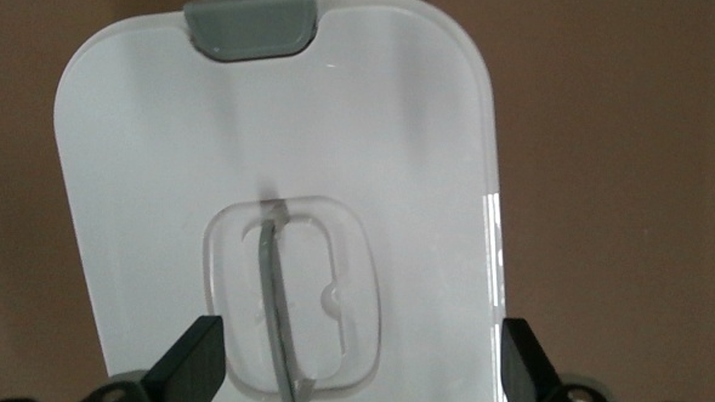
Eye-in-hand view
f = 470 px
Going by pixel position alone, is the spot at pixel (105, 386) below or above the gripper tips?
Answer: below
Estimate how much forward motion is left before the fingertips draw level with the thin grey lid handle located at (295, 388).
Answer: ~0.107 meters
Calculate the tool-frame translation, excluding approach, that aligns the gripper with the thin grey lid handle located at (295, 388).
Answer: 0.047 meters left, then 0.079 meters down
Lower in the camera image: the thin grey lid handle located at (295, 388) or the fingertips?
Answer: the thin grey lid handle located at (295, 388)
